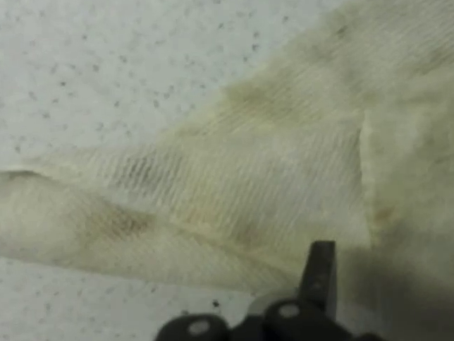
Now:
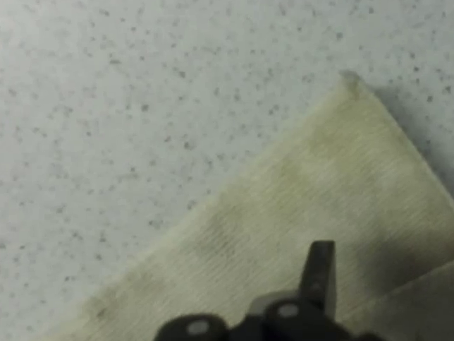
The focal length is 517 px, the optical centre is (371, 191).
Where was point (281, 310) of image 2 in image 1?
on the gripper
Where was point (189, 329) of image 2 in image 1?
on the gripper
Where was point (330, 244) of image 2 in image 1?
on the gripper
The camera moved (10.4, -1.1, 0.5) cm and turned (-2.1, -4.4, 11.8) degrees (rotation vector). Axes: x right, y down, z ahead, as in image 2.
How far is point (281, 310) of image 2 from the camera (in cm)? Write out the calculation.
In image 1: it moves with the camera, so can't triangulate
Depth by eye ≈ 11.5 cm
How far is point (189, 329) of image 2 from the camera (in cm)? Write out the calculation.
In image 1: it moves with the camera, so can't triangulate
Depth by eye ≈ 10.6 cm
